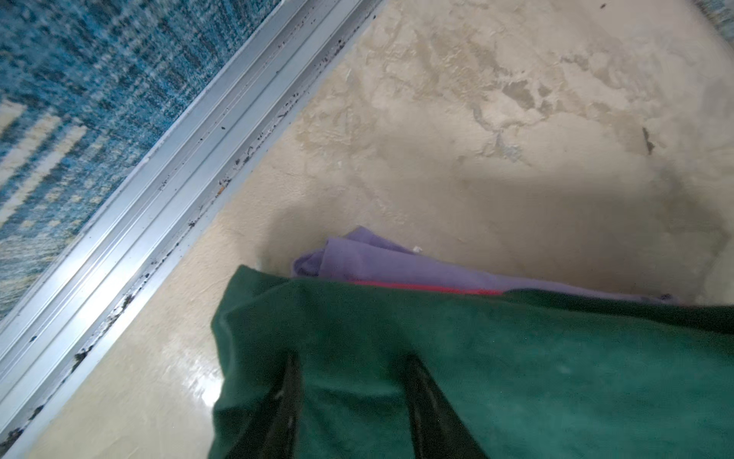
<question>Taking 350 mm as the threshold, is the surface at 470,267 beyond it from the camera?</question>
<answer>no</answer>
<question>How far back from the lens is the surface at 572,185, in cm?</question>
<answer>15.1</answer>
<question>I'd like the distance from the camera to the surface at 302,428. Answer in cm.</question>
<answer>9.6</answer>
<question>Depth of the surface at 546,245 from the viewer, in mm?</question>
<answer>148</answer>
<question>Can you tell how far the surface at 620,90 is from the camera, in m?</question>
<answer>0.154</answer>
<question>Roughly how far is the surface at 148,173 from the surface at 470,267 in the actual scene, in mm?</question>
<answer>203</answer>
